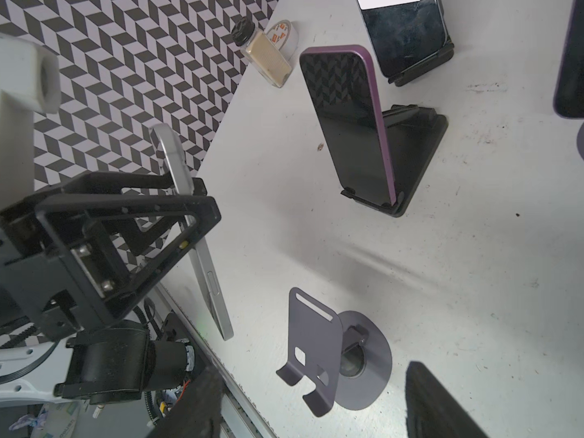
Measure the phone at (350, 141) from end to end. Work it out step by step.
Physical size ≈ 14.8 cm
Edge pixels: (333, 46), (361, 198)
Size in the image = √((361 - 333)² + (198 - 46)²) = 155 px
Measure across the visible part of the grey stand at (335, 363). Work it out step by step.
Physical size ≈ 10.1 cm
Edge pixels: (288, 344), (386, 384)
Size in the image = √((386 - 288)² + (384 - 344)²) = 106 px
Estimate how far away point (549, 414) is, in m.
0.187
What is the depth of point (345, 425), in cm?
26.3
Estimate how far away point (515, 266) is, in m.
0.222
